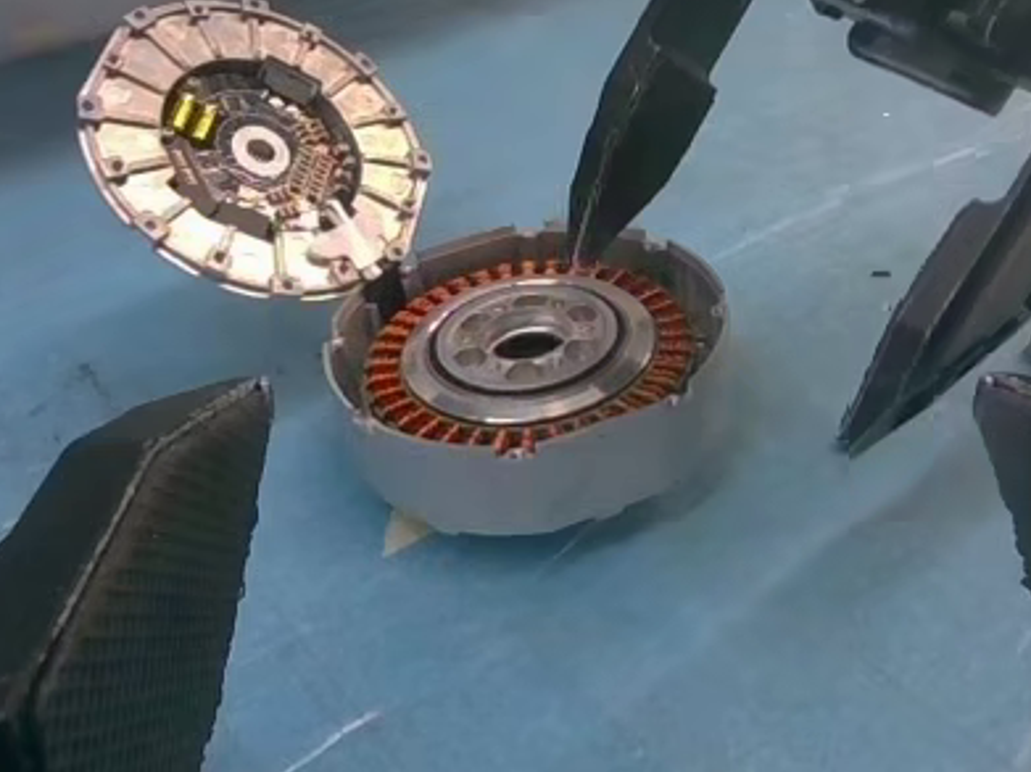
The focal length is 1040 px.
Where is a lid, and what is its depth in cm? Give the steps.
Location: (243, 140)
Edge pixels: (92, 69), (415, 231)
Apparent size = √((415 − 92)² + (231 − 69)²) = 361 px
Physical size ≈ 9.0 cm
Distance = focal length × physical size ÷ apparent size = 1040 × 9.0 ÷ 361 = 25.9 cm
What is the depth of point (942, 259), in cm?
19.5
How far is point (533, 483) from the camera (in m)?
0.21
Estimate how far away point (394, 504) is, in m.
0.23
